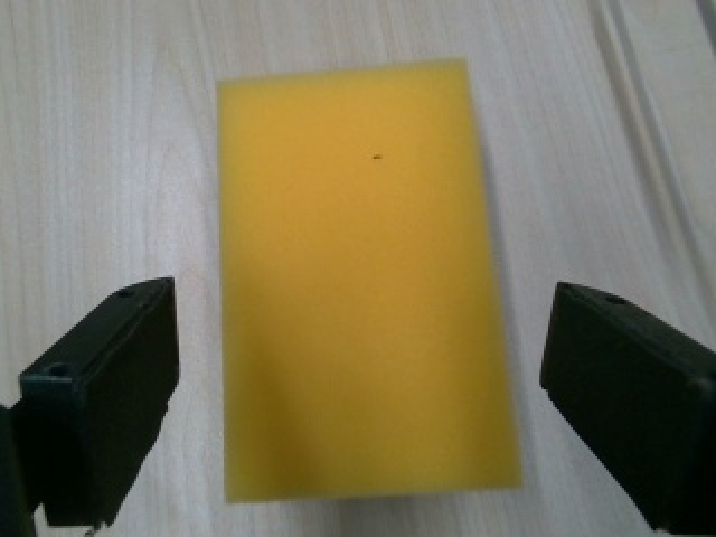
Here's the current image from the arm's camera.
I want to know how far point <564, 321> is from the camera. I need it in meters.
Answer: The depth of point <564, 321> is 0.090m.
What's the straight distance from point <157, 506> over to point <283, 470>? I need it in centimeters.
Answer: distance from point <157, 506> to point <283, 470> is roughly 5.9cm
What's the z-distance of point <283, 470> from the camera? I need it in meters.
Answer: In this image, the depth of point <283, 470> is roughly 0.113m.
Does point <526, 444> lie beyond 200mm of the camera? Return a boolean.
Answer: False
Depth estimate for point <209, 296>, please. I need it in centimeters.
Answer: From where the picture was taken, point <209, 296> is about 15.5cm away.
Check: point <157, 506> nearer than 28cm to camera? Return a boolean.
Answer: True
